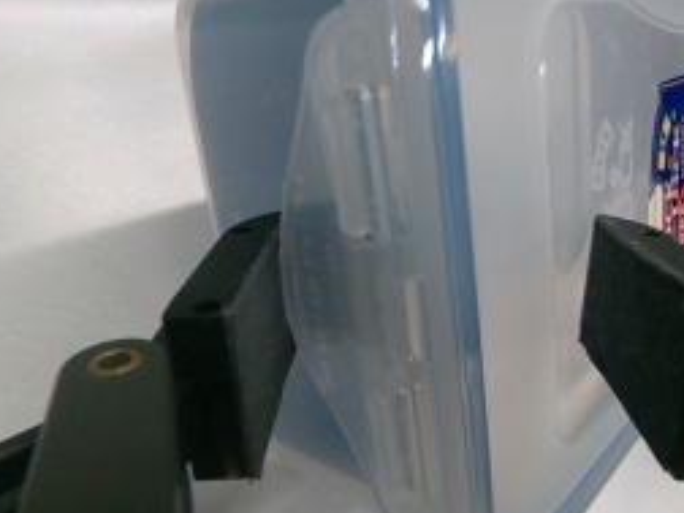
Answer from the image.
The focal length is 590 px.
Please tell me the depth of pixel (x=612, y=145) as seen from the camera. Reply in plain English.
The camera sees pixel (x=612, y=145) at a depth of 5.7 in.

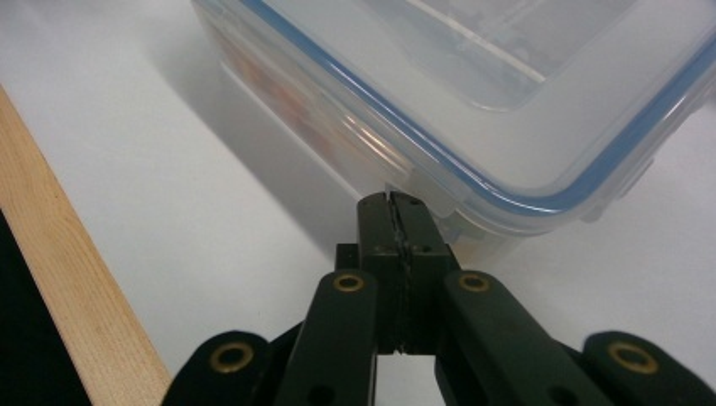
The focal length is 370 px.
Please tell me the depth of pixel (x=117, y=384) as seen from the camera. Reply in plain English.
The camera sees pixel (x=117, y=384) at a depth of 5.2 in.

